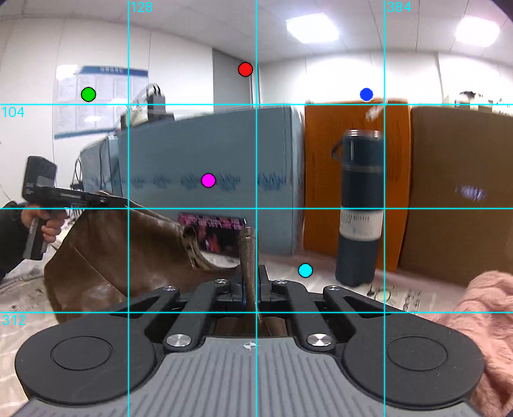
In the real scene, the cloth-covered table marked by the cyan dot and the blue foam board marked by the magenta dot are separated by 246 mm, point to point.
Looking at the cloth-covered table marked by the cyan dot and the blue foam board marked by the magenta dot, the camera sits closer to the cloth-covered table.
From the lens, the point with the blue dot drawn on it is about 3040 mm away.
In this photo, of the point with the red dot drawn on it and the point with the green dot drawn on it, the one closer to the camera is the point with the green dot drawn on it.
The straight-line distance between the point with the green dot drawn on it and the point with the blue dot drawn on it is 3732 mm.
